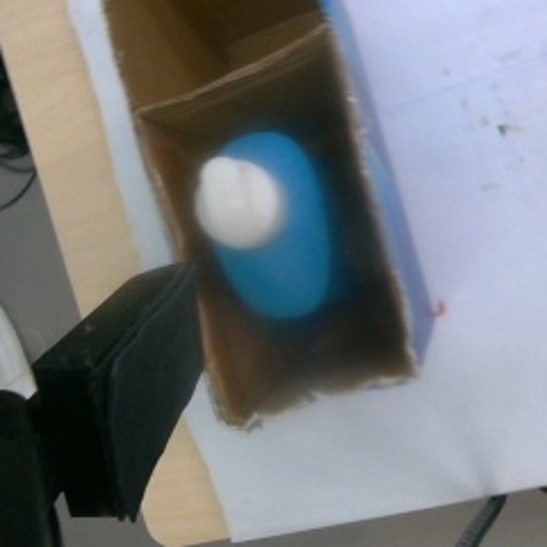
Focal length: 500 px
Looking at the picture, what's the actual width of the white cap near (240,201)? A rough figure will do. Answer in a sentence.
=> The span of the white cap near (240,201) from edge to edge is 3 cm.
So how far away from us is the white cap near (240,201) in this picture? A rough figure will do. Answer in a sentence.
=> The z-distance from the camera to the white cap near (240,201) is 18 cm.
